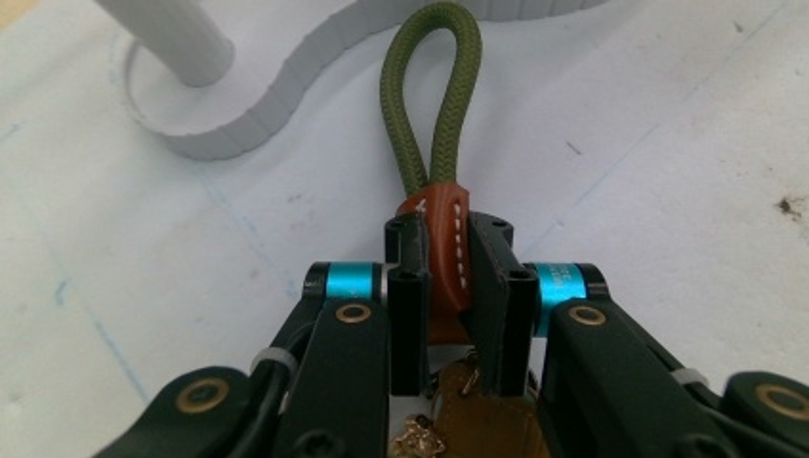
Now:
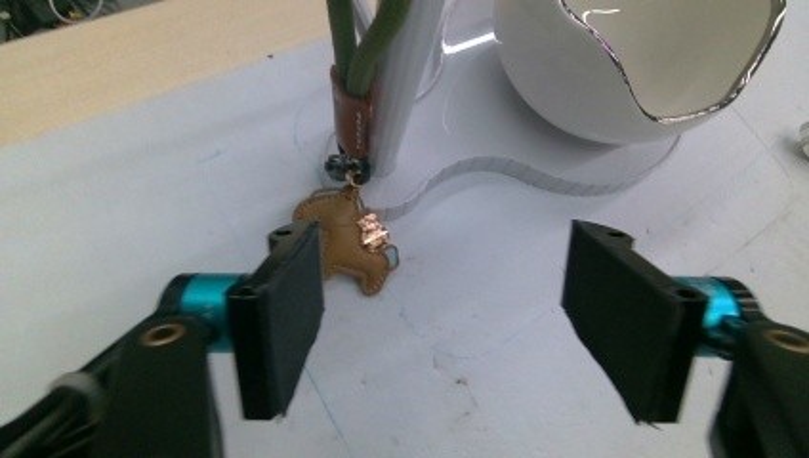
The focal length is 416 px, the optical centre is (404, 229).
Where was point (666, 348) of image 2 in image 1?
on the gripper
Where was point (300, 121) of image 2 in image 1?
[114, 49]
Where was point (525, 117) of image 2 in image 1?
out of view
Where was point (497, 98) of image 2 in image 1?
out of view
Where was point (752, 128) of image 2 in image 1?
out of view
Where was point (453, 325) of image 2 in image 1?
hidden
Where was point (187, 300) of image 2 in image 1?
on the gripper
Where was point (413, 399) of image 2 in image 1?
hidden
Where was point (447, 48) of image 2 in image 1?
out of view
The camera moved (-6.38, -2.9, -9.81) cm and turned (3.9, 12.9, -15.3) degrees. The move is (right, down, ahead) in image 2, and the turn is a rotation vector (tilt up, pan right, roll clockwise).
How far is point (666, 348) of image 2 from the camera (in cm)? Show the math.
In image 1: it moves with the camera, so can't triangulate
Estimated depth: about 7.2 cm
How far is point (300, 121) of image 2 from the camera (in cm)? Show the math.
In image 1: (114, 49)
Lens distortion: small
Corrected for the turn = (114, 49) rotated by (-3.9, -12.9, 15.3) degrees = (32, -43)
Parallax in x = 32 - 300 = -268 px
Pixels from centre = 32 - 404 = -372 px
Depth = (focal length * move right - pixels from centre * move ahead) / parallax = (416 * (-6.38) - (-372) * (-9.81)) / (-268) = (-2654.08 - 3649.32) / (-268) = -6303.4 / (-268) = 23.5 cm
